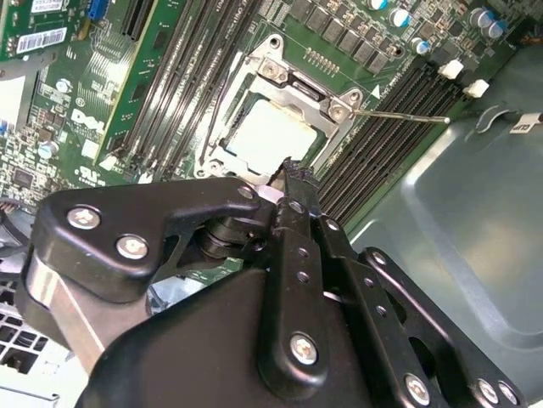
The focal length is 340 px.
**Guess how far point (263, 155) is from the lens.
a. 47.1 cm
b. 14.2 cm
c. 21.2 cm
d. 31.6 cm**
c.

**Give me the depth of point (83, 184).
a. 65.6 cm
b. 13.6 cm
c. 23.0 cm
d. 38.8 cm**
c.

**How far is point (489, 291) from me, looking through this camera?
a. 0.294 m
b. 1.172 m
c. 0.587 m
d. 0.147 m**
d.

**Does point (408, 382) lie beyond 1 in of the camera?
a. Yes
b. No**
a.

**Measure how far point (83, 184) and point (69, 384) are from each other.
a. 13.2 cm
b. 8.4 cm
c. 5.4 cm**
a.

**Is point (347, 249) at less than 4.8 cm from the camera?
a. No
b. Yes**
a.

